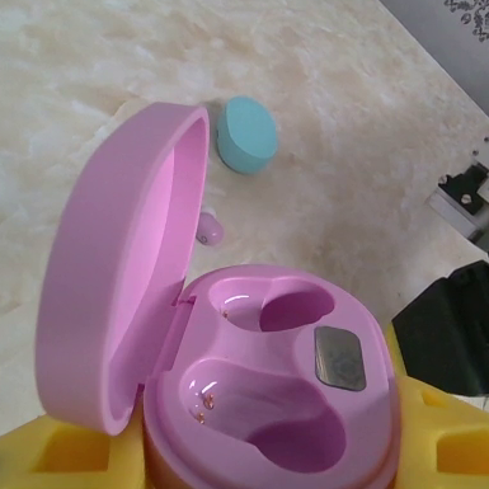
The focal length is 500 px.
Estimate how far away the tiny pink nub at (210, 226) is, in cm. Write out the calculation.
Actual span ≈ 2.0 cm
Edge pixels: (207, 246), (213, 214)
Span in pixels = √((213 - 207)² + (246 - 214)²) = 33 px
Distance from the camera = focal length · actual span / span in pixels = 500 · 2.0 / 33 = 30.3 cm
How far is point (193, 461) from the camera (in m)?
0.064
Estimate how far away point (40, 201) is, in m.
0.273
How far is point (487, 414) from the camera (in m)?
0.074
